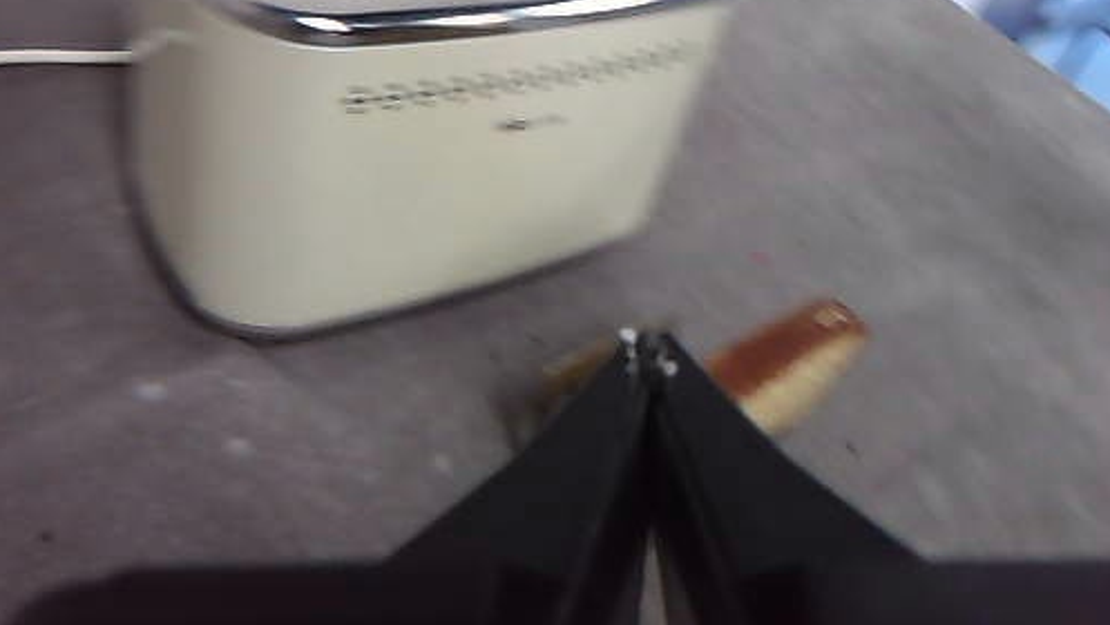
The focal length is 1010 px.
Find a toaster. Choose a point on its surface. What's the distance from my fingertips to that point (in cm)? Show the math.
Where the fingertips would meet: pixel (648, 369), depth ~ 13.3 cm
Toaster: pixel (425, 52), depth ~ 36.8 cm
Forward = object depth - fingertip depth = 36.8 - 13.3 = 23.5 cm
Right of the fingertips ~ -8.1 cm
Down from the fingertips ~ -6.8 cm
Distance = sqrt(forward**2 + right**2 + down**2) = sqrt(23.5**2 + (-8.1)**2 + (-6.8)**2) = 25.8 cm
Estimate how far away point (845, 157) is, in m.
0.71
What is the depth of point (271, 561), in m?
0.38
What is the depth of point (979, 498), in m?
0.50
